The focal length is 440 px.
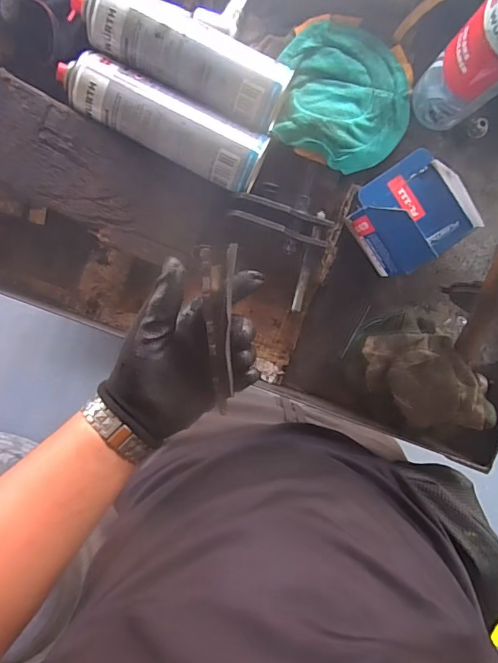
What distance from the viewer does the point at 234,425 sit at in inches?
21.53

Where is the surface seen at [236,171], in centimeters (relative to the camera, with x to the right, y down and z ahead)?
(-1.3, -15.8, 43.7)

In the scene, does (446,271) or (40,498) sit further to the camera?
(446,271)

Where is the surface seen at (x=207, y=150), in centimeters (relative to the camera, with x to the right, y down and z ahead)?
(-4.1, -17.7, 43.2)

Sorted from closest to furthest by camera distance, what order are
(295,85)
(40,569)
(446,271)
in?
(40,569) < (295,85) < (446,271)

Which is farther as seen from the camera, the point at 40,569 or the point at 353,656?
the point at 40,569

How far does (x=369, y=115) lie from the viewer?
0.475 meters

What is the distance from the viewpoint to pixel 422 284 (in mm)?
513

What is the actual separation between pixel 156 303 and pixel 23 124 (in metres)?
0.248

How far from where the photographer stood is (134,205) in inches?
17.84

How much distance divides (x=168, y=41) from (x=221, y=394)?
32.8cm

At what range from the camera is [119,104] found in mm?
424

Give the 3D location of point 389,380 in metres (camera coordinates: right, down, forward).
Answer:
(0.157, 0.055, 0.494)

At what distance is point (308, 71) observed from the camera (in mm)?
470

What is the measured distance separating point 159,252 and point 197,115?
13.7 cm

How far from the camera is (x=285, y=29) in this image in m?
0.473

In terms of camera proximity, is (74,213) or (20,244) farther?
(20,244)

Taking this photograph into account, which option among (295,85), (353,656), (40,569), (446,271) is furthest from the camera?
(446,271)

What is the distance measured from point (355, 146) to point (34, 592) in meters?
0.494

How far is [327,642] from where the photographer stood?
21.7 centimetres

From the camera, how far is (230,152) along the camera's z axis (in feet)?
1.412

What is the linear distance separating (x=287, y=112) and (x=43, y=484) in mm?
425
